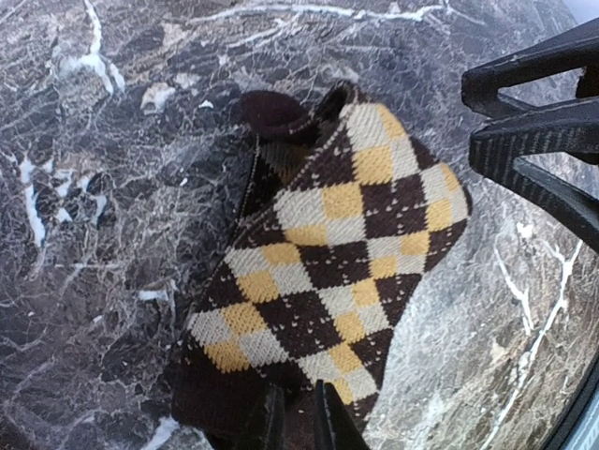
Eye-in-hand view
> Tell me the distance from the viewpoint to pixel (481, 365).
14.9 cm from the camera.
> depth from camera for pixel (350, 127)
That's 8.1 cm.
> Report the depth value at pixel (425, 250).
About 11.4 cm.
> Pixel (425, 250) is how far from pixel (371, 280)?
Around 2.4 cm, point to point.
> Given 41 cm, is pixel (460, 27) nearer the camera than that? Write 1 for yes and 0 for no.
1
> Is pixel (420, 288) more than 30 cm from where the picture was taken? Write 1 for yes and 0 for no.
0
